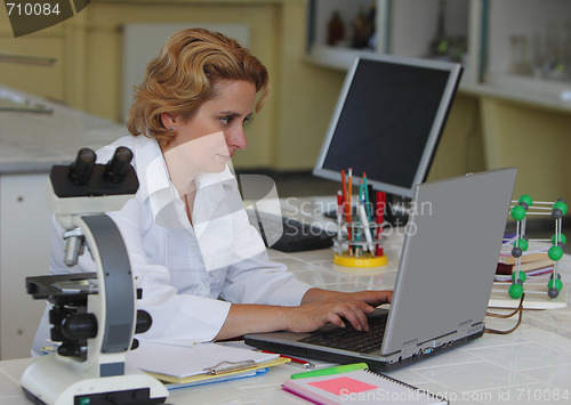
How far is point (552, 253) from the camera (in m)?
3.836
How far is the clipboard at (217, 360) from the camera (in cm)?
348.0
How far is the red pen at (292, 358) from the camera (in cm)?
352.4
